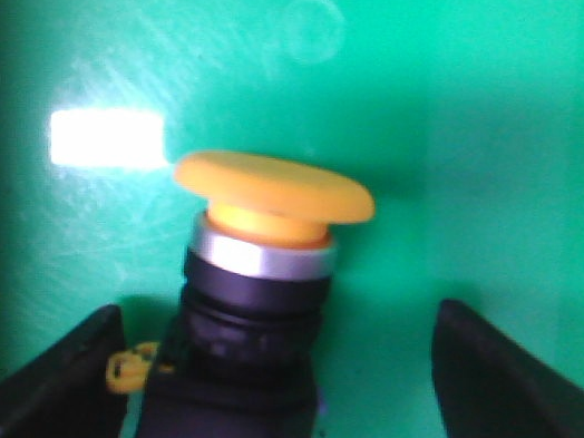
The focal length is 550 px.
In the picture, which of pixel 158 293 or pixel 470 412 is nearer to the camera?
pixel 470 412

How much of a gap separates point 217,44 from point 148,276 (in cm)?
5.5

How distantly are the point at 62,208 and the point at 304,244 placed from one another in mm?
56

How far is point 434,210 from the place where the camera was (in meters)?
0.13

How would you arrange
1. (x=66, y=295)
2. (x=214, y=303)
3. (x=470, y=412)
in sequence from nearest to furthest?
1. (x=470, y=412)
2. (x=214, y=303)
3. (x=66, y=295)

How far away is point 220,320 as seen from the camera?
0.344 ft

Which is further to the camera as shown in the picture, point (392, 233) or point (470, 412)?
point (392, 233)

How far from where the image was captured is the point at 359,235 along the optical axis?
130 mm

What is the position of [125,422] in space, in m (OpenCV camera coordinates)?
(-0.027, 0.033, 0.091)

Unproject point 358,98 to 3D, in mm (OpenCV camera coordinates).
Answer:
(15, -28, 125)

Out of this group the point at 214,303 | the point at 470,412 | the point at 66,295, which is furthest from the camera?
the point at 66,295

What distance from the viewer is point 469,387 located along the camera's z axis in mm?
79

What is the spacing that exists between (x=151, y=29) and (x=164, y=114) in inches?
0.73

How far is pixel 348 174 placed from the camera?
0.416 feet

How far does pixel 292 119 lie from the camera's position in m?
0.12

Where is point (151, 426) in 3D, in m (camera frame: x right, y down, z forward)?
(-0.025, 0.037, 0.099)

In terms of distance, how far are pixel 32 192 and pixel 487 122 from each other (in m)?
0.10

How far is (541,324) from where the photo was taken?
0.451 feet

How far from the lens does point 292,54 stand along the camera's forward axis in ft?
0.40

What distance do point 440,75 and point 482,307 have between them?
2.21 inches

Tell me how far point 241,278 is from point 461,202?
0.193ft

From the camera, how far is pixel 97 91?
11.9 centimetres

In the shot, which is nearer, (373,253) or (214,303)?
(214,303)
